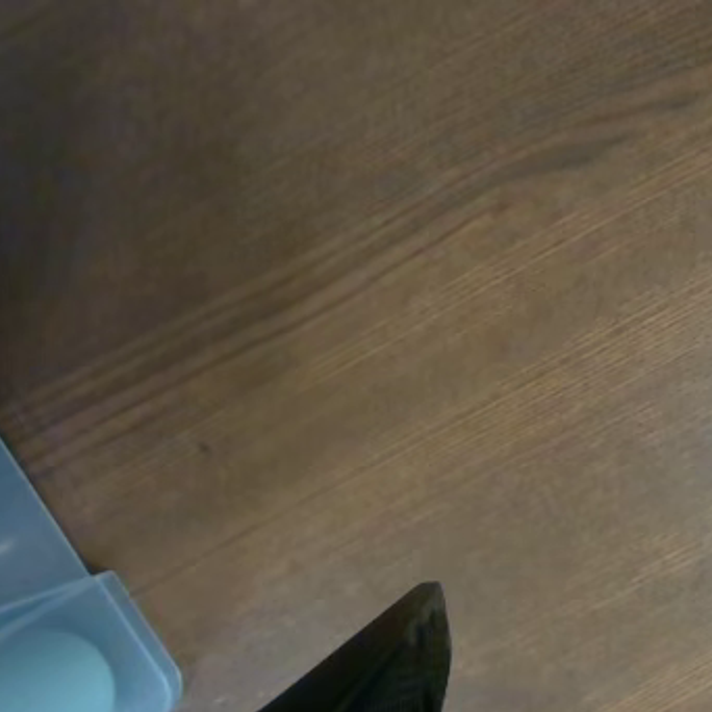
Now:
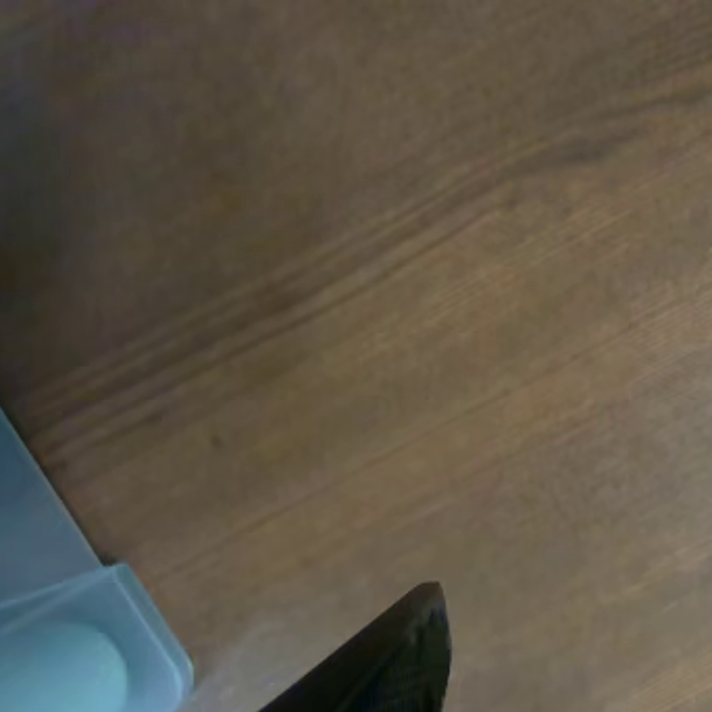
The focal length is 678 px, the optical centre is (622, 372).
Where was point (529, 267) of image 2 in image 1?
[518, 272]
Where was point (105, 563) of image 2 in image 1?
[91, 571]
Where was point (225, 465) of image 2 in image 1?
[214, 472]
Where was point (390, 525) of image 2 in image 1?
[380, 531]
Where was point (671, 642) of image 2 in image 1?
[662, 646]
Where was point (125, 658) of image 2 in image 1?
[112, 667]
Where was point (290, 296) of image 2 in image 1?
[278, 302]
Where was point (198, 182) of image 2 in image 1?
[186, 188]
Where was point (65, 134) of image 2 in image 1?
[50, 140]
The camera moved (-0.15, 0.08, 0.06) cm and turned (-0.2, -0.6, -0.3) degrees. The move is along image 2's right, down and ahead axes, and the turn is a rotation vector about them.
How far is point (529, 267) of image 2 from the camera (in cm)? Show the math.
Same point in image 1: (518, 272)
Lens distortion: small
Corrected for the turn = (518, 272) rotated by (0.2, 0.6, 0.3) degrees = (526, 269)
Disparity in x = 526 - 529 = -3 px, too small to triangulate
Estimated depth ≈ 30.5 cm
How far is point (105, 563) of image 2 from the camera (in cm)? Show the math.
Same point in image 1: (91, 571)
Lens distortion: too large to triangulate
Estimated depth ≈ 31.8 cm
